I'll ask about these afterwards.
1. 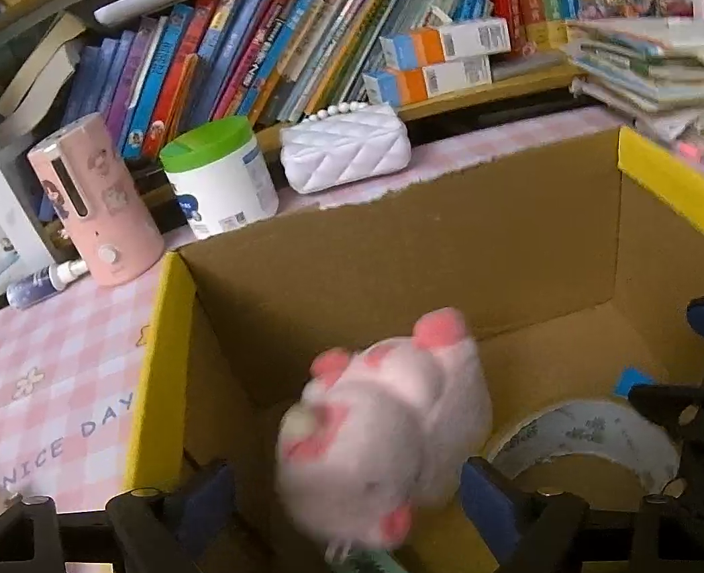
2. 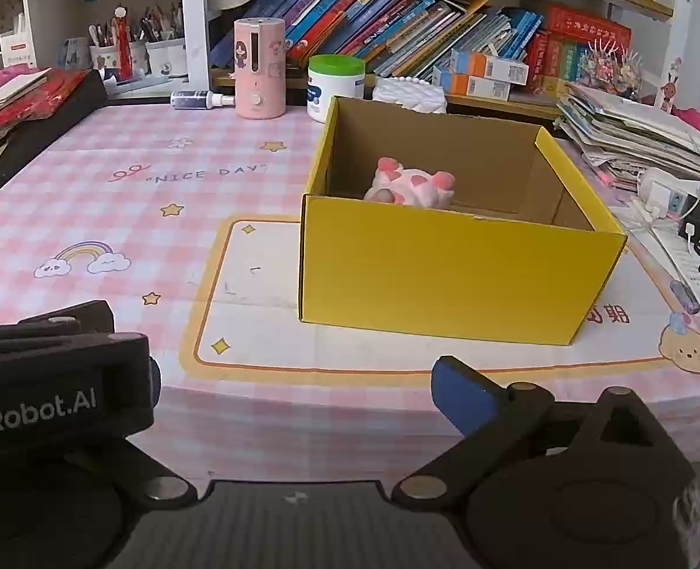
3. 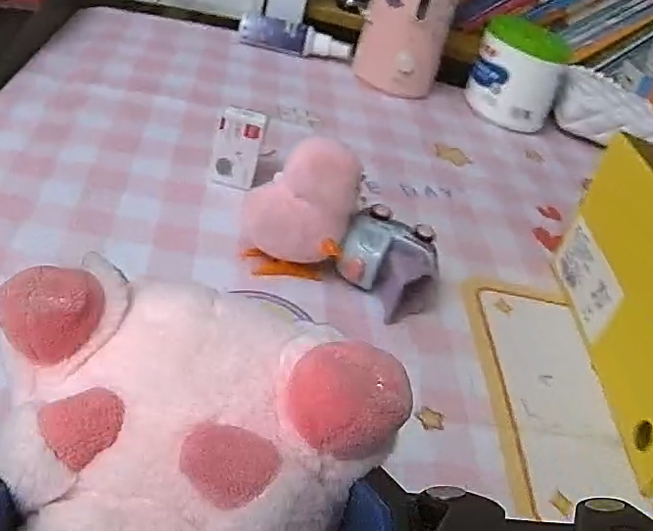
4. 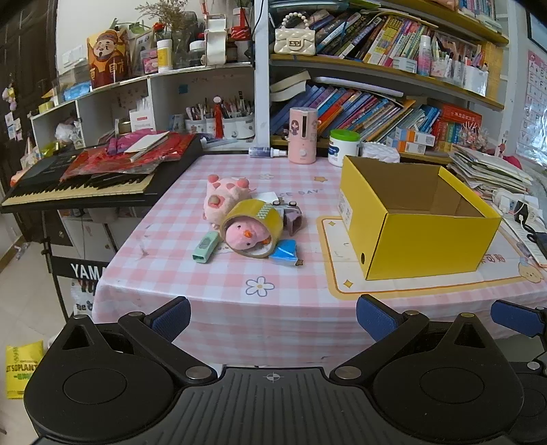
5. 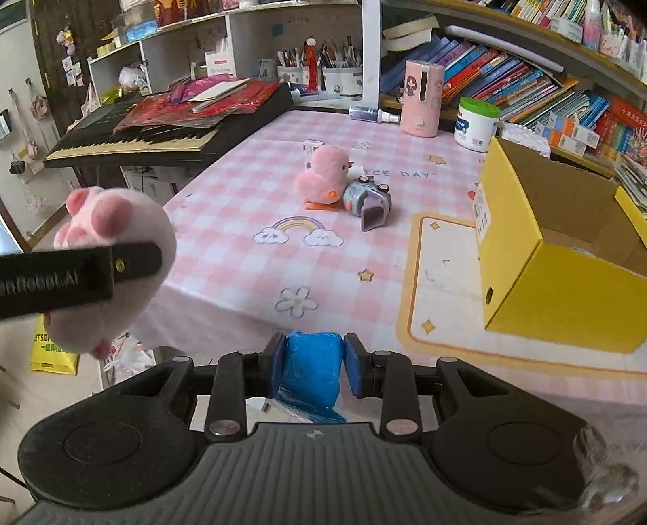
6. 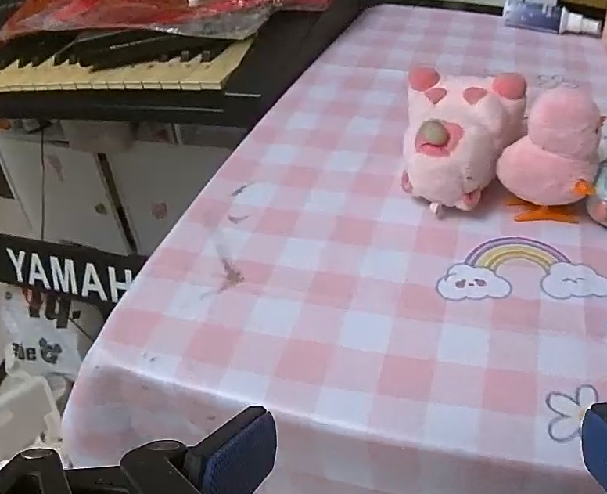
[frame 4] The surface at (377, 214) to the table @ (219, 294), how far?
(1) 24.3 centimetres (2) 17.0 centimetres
(1) 24.3 centimetres
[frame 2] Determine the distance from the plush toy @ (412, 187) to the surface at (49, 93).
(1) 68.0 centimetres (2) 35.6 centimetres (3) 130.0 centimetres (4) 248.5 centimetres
(1) 68.0 centimetres
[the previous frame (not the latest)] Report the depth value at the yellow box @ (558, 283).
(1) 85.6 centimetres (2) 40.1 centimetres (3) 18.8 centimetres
(3) 18.8 centimetres
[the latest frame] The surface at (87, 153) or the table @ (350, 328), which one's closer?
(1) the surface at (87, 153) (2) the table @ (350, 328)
(2) the table @ (350, 328)
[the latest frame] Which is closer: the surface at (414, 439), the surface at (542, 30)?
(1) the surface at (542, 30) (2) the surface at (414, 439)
(2) the surface at (414, 439)
